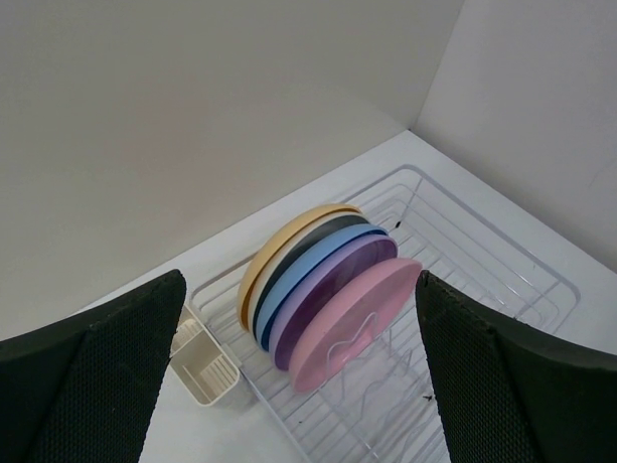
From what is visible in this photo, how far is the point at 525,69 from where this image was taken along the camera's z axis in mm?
657

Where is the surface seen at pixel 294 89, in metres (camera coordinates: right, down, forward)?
(-0.018, -0.187, 0.518)

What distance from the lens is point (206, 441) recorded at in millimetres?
446

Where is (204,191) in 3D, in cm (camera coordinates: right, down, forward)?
(-14.0, -5.4, 53.5)

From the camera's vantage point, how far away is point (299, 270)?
14.79 inches

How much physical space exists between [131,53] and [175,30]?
45 millimetres

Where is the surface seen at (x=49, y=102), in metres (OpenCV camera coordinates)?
(-0.210, -0.105, 0.320)

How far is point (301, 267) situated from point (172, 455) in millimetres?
263

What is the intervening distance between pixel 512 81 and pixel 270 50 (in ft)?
1.54

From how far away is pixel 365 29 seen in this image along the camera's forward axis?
0.54 metres

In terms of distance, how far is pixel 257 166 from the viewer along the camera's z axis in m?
0.58

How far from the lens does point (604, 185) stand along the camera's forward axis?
2.132ft

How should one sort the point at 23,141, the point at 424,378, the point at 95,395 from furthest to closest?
the point at 424,378, the point at 23,141, the point at 95,395

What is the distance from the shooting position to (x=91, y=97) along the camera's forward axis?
1.118ft

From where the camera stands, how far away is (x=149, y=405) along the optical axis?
0.12 meters

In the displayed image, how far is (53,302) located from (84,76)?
291 millimetres

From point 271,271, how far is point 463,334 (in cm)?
29.8

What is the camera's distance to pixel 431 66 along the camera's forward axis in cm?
74.8

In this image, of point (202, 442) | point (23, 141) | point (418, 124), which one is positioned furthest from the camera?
point (418, 124)

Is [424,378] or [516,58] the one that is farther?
[516,58]

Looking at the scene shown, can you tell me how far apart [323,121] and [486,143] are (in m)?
0.36

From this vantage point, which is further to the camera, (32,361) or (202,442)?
(202,442)

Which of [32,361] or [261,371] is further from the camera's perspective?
[261,371]
